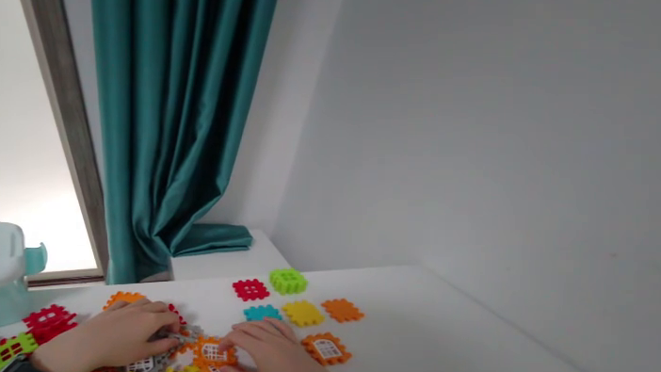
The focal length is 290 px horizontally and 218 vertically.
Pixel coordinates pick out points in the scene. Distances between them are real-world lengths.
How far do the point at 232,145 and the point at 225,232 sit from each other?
1.553 ft

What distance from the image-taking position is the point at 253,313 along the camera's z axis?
1.304 feet

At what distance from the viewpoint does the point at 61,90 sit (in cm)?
64.4

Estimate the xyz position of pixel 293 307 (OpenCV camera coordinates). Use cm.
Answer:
(-4.5, 24.8, 43.9)

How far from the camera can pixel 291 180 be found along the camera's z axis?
1.15 m

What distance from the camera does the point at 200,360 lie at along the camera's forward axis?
276 millimetres

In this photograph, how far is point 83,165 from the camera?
74.1cm

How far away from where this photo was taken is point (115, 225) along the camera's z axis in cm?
73.8

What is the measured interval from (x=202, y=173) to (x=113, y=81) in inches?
14.33

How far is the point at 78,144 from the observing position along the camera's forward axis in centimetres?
71.4

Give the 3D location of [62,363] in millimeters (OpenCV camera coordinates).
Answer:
(-210, 194, 154)

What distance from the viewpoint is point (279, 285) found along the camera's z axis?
18.39 inches

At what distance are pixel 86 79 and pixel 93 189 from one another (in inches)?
15.87

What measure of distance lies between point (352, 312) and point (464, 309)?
223 mm

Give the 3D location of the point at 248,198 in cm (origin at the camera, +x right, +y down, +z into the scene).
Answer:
(-31.1, 5.2, 118.6)

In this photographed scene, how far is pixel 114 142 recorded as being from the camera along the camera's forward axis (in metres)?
0.64

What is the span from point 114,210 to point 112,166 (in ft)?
0.61
